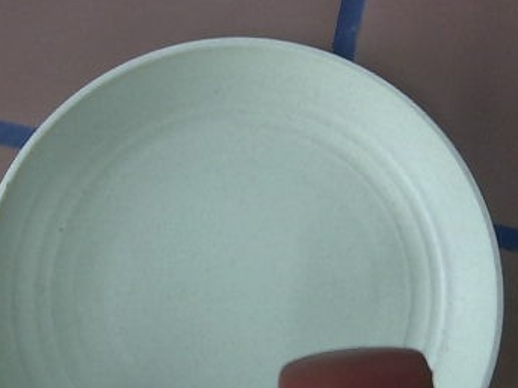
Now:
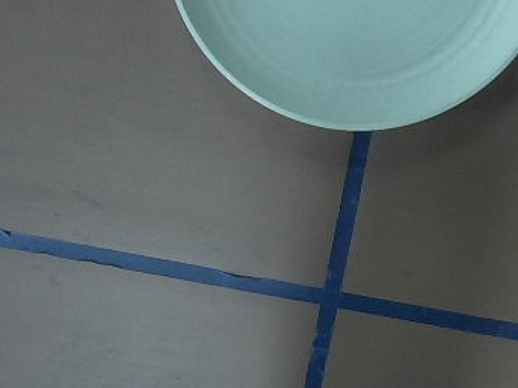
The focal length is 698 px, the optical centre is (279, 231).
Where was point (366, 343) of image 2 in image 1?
out of view
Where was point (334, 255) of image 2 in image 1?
out of view
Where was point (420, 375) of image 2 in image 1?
out of view
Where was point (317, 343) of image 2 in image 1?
out of view
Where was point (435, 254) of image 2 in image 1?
out of view
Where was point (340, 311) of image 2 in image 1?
out of view
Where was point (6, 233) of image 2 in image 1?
out of view
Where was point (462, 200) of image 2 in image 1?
out of view
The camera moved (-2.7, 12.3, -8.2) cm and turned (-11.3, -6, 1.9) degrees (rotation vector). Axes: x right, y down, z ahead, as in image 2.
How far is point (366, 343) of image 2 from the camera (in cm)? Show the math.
Same point in image 1: out of view, so can't triangulate
Depth ≈ 40.6 cm
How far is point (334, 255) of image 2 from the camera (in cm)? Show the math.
Same point in image 1: out of view, so can't triangulate
Depth ≈ 39.9 cm
